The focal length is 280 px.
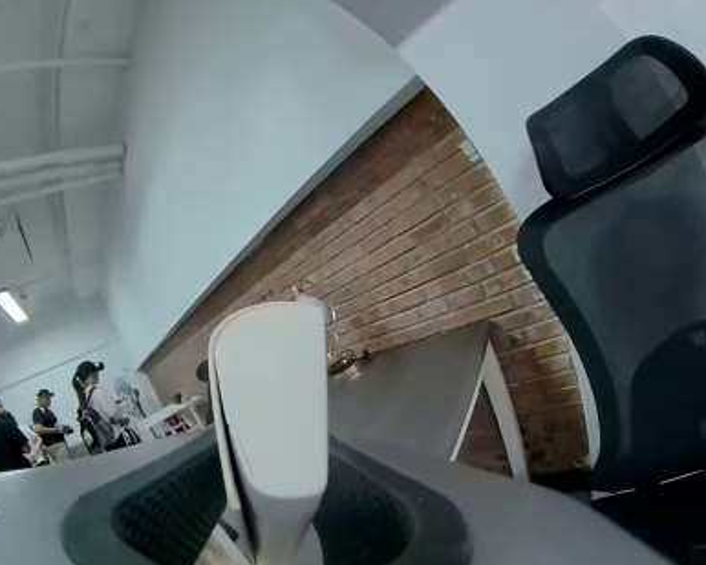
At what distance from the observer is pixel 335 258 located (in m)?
1.116

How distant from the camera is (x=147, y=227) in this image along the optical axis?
5.591 feet

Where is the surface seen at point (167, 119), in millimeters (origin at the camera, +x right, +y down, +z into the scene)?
(-959, -945, 1185)

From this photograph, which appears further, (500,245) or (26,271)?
(26,271)

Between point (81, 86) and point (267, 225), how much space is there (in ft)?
6.091

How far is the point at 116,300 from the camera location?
2.952 m

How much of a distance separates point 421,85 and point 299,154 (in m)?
0.432

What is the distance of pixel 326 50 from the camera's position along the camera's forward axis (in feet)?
2.346

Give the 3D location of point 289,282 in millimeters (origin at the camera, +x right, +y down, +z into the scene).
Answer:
(-295, -2, 1286)

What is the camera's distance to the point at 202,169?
3.806ft

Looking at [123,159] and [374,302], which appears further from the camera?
[123,159]

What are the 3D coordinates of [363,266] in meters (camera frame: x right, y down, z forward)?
(0.039, -0.062, 1.063)

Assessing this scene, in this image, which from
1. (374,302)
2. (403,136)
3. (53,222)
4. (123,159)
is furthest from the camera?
(53,222)

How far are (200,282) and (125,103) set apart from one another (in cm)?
152.1

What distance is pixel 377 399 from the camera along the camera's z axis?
74.5cm

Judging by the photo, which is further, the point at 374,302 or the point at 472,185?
the point at 374,302

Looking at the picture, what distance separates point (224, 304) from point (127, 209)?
1377mm

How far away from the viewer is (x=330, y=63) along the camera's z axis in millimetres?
725

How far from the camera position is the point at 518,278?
80.9 centimetres

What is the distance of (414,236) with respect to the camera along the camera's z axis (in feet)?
3.067

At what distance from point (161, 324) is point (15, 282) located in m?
2.613

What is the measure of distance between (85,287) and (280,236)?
4.617 meters

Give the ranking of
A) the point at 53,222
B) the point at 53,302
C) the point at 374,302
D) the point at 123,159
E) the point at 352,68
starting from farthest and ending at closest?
the point at 53,302 > the point at 53,222 > the point at 123,159 > the point at 374,302 > the point at 352,68
